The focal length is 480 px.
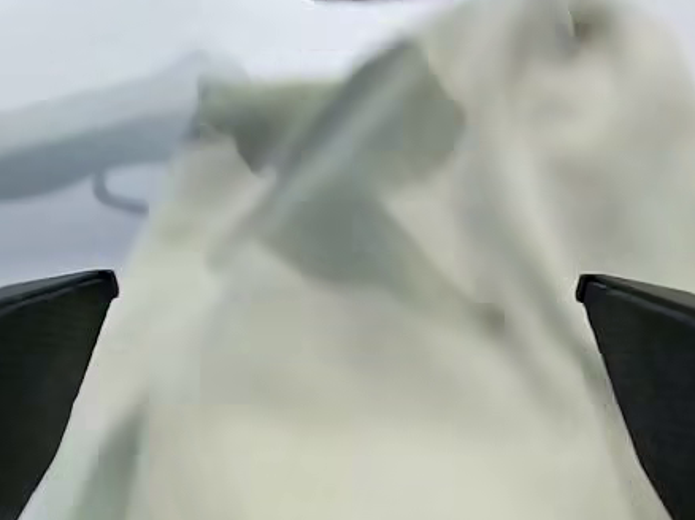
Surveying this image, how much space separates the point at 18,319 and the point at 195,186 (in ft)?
0.37

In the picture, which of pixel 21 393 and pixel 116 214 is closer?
pixel 21 393

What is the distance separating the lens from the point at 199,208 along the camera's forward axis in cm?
17.0

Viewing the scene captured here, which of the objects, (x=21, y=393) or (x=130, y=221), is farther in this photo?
(x=130, y=221)

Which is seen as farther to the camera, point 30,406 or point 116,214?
point 116,214

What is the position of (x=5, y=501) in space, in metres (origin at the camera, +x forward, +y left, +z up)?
(0.069, 0.049, -0.034)

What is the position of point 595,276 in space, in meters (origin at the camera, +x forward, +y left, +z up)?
(0.093, -0.048, -0.003)

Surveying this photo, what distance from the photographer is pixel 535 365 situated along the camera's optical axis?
0.11 metres

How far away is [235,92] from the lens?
0.21m

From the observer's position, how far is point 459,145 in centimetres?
15.9

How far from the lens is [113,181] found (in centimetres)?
19.7

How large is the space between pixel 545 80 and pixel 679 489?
0.14 metres

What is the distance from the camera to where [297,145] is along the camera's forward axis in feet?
0.58

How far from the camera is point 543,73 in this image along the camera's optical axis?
17.3 cm

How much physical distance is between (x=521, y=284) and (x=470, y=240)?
0.02 m

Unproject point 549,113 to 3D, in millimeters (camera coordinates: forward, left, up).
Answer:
(159, -67, 49)

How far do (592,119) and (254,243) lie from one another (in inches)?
4.52

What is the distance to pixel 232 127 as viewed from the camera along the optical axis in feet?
0.63

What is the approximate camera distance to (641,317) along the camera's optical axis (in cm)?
7.8

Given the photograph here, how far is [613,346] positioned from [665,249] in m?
0.05

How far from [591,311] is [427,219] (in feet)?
0.20
